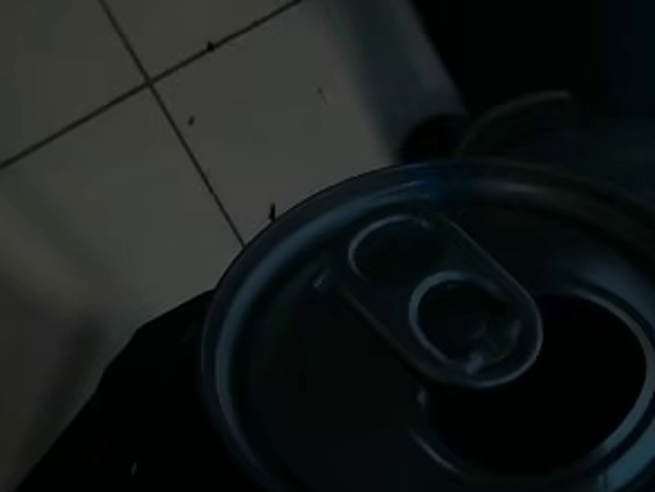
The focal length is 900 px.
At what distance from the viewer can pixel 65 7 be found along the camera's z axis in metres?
0.57

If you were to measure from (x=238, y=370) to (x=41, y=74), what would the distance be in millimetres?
545

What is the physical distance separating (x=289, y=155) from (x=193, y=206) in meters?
0.07

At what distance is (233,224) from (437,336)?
0.51 m

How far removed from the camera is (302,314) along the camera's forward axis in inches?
3.34

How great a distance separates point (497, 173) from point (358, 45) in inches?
18.90

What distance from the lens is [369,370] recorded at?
3.15 inches

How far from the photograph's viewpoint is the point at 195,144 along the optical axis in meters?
0.58

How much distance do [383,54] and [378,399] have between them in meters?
0.50

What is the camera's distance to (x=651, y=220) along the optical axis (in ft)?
0.28

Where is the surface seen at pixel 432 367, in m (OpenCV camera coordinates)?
(0.009, 0.010, 0.076)

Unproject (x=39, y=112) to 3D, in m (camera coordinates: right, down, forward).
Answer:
(-0.186, -0.086, 0.588)

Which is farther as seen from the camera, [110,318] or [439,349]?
[110,318]

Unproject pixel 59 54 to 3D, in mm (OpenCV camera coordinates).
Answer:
(-171, -123, 579)

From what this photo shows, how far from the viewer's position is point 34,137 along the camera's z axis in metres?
0.59

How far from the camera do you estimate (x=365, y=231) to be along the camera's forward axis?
0.09 m

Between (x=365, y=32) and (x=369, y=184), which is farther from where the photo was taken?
(x=365, y=32)

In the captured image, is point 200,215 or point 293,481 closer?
point 293,481

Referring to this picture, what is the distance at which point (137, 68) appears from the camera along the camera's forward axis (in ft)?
1.89

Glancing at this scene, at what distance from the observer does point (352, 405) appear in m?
0.08
